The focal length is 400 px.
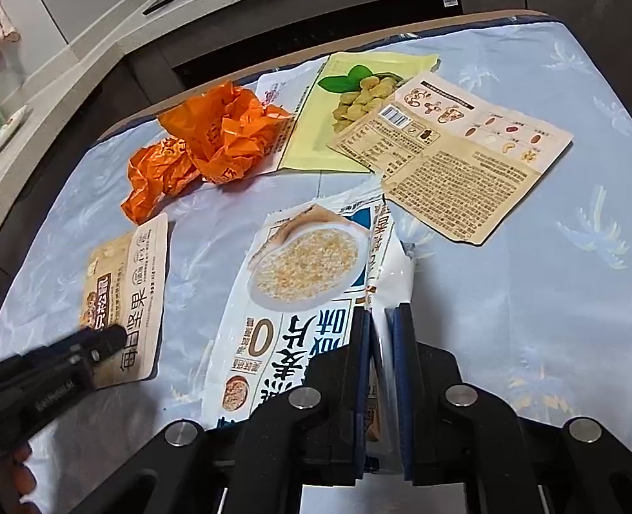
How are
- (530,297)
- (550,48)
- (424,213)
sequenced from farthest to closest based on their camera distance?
(550,48) → (424,213) → (530,297)

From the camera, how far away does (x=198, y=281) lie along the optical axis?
0.272 m

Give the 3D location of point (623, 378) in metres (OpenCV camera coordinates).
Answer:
(0.132, 0.058, 0.132)

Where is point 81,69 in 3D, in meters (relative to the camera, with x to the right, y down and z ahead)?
(-0.500, -0.361, 0.654)

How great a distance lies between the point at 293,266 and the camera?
16.3cm

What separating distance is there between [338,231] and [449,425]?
0.327ft

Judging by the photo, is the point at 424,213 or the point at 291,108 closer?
the point at 424,213

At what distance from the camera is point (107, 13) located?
779mm

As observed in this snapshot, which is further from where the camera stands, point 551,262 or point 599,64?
point 599,64

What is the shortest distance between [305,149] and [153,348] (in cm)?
17.9

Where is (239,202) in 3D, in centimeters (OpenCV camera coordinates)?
(-5.9, -4.1, 30.3)

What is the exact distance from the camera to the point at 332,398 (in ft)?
0.268

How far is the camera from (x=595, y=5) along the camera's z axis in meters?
0.480

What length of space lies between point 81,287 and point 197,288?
0.534 ft

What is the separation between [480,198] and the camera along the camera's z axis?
213 mm

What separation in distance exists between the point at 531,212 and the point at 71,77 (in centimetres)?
84.9

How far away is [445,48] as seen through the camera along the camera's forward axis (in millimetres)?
322

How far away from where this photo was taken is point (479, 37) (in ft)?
1.032

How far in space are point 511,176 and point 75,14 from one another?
99.8 centimetres

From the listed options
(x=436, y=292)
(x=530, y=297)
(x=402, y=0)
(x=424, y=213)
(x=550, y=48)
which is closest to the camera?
(x=530, y=297)

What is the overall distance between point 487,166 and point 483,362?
123 millimetres

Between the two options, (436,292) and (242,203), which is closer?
(436,292)

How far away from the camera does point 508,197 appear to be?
206 mm
